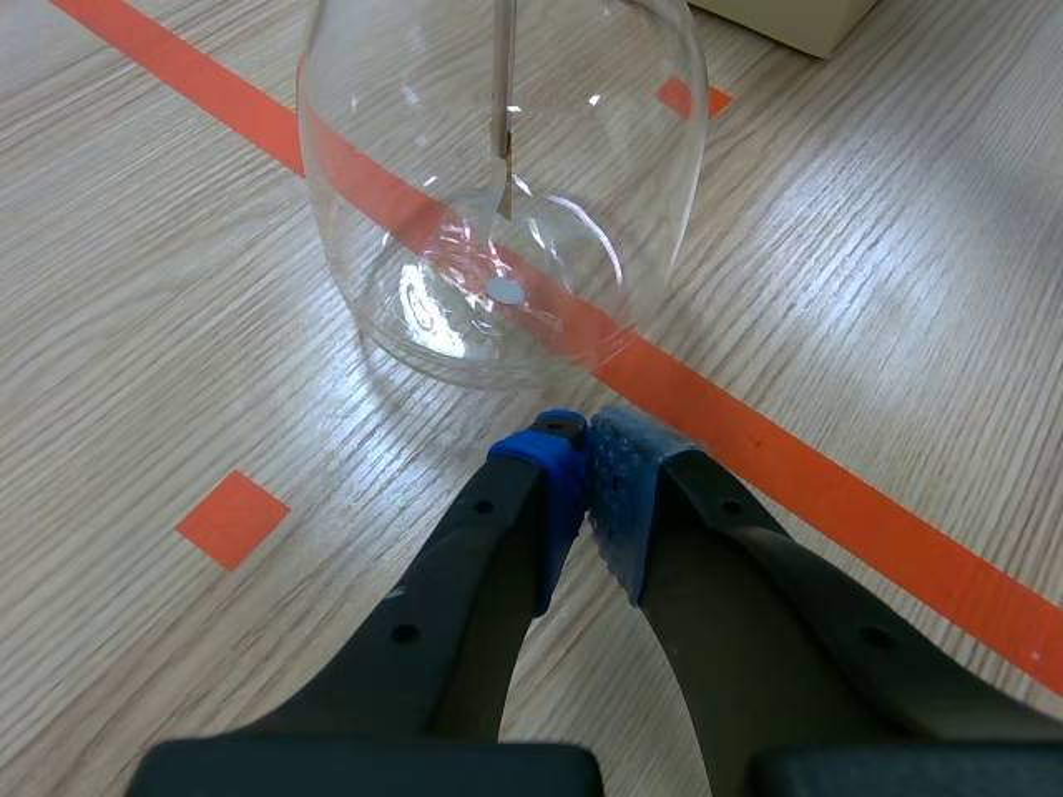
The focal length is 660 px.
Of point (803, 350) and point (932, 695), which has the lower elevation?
It's point (803, 350).

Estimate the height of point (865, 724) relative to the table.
Its height is 0.091 metres.

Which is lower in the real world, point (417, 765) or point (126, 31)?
Point (126, 31) is lower.

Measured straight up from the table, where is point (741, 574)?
It's 0.077 metres up.

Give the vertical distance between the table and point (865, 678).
It's 0.093 metres up.

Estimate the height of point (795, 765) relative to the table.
Its height is 0.107 metres.

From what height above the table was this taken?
The camera is at 0.158 metres.

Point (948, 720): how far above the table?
Its height is 0.097 metres.

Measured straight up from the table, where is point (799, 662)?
Its height is 0.084 metres.

